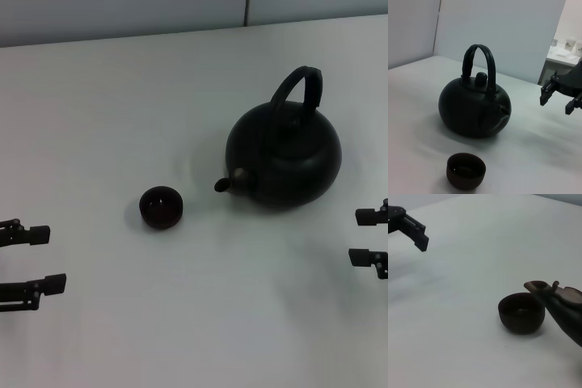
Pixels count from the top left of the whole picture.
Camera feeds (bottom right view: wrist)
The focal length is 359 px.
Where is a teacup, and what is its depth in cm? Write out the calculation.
Pixel: (522, 311)
Edge pixels: (505, 296), (536, 330)
Size in the image = sqrt((536 - 505)**2 + (330 - 296)**2) = 46 px
Real size ~ 5.4 cm
Distance from the camera = focal length * real size / size in the image = 359 * 5.4 / 46 = 42.1 cm
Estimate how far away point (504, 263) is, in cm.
55.8
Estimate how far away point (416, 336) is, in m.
0.417
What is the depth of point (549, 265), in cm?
53.2
